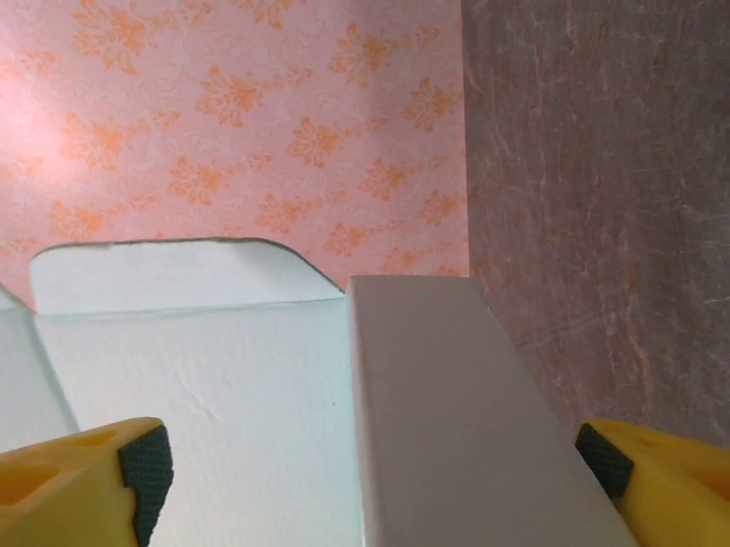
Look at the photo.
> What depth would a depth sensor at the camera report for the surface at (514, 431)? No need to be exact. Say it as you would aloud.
eight centimetres
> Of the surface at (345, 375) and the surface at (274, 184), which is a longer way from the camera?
the surface at (274, 184)
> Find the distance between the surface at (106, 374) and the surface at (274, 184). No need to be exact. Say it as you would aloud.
thirty-five centimetres
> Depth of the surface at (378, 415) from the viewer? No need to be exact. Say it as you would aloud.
nine centimetres
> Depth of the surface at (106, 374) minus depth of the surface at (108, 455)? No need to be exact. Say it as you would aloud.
seven centimetres
